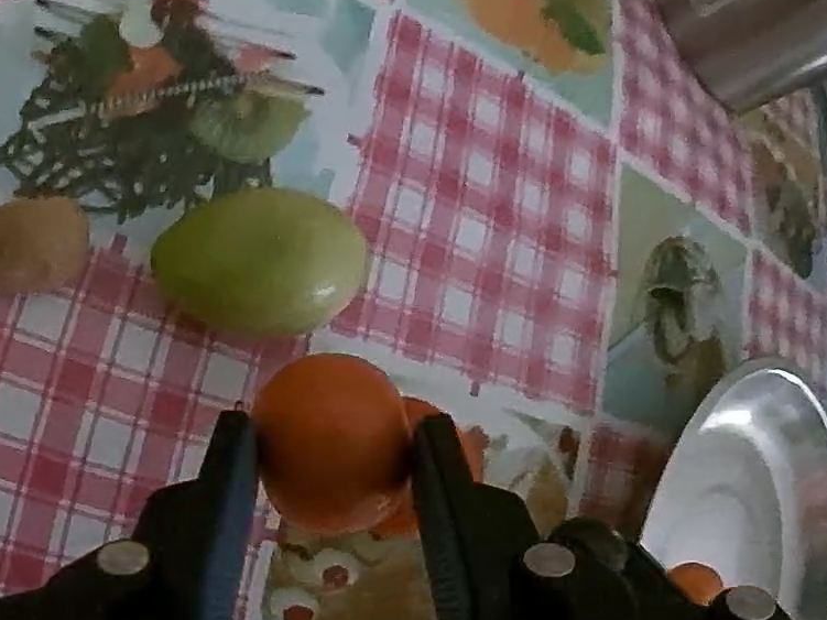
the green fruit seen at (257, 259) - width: 36 millimeters.
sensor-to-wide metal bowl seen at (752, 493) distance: 282 millimeters.
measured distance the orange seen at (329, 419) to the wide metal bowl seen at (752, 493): 290 millimeters.
